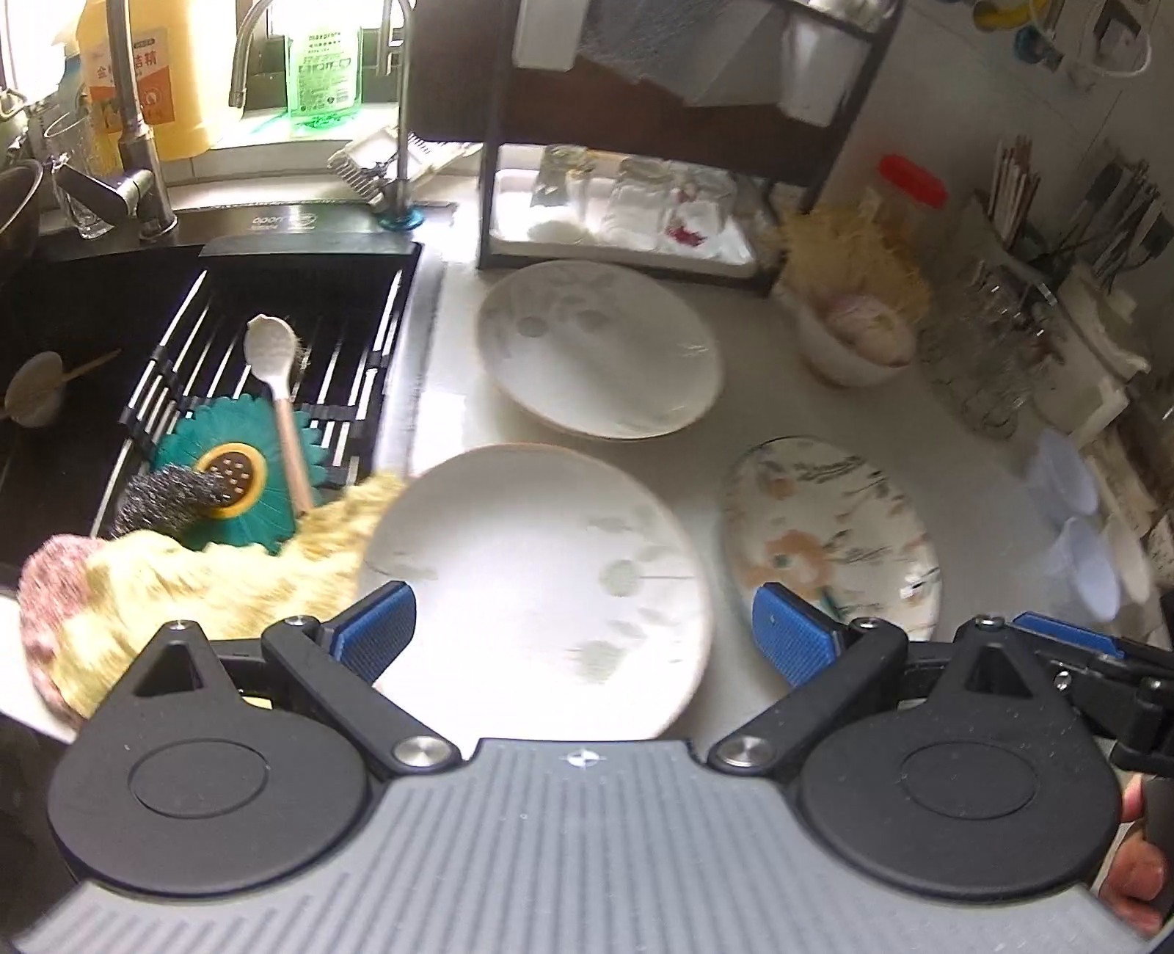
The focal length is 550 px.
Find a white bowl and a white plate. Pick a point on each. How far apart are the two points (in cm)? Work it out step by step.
White bowl: pixel (821, 349), depth: about 43.1 cm
White plate: pixel (593, 346), depth: about 43.0 cm
Difference in the image plane: about 19.4 cm
Depth difference = 43.1 - 43.0 = 0.1 cm
Distance = sqrt(difference in the image plane^2 + depth difference^2) = sqrt(19.4^2 + 0.1^2) = 19.4 cm
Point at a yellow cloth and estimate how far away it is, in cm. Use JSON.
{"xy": [144, 581], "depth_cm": 23.4}
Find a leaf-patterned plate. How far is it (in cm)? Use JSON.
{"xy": [817, 521], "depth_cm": 37.2}
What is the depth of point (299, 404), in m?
0.445
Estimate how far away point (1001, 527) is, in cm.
42.4
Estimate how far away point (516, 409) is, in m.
0.382
